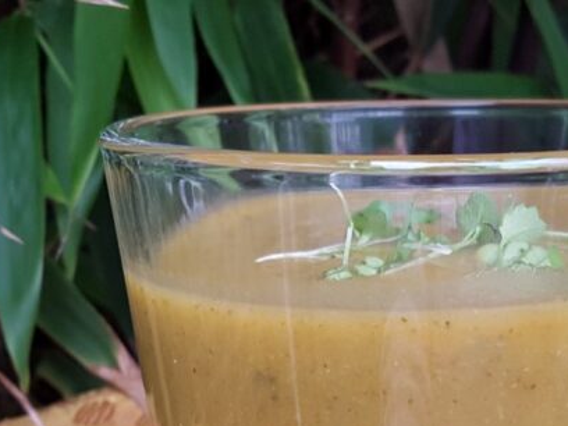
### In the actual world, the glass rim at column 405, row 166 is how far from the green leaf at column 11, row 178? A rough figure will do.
About 16 cm.

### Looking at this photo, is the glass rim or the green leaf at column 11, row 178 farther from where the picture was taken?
The green leaf is the more distant one.

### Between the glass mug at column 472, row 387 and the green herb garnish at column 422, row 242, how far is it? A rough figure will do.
2 cm or so.

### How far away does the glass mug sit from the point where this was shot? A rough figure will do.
Maybe 25 cm.

